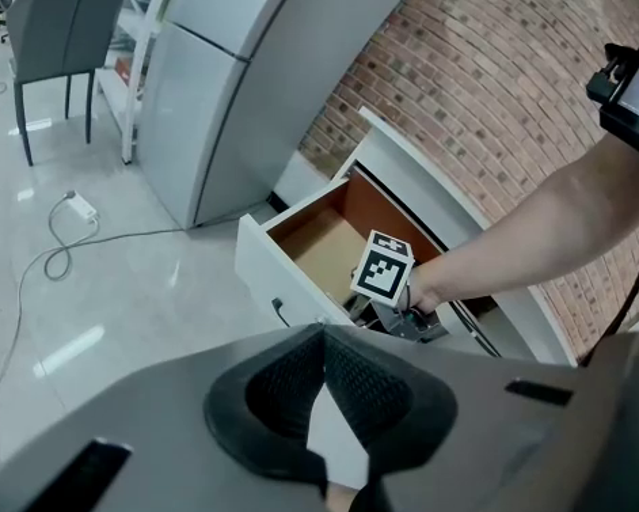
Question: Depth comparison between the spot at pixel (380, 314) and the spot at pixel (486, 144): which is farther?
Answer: The spot at pixel (486, 144) is more distant.

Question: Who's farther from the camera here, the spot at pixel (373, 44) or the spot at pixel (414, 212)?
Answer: The spot at pixel (373, 44) is more distant.

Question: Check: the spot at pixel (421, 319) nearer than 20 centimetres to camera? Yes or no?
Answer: No.

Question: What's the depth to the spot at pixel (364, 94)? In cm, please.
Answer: Approximately 74.0 centimetres.

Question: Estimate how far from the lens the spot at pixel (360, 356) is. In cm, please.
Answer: The depth is 7.8 centimetres.

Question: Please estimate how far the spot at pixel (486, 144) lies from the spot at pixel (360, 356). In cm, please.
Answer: Estimated: 98.6 centimetres.

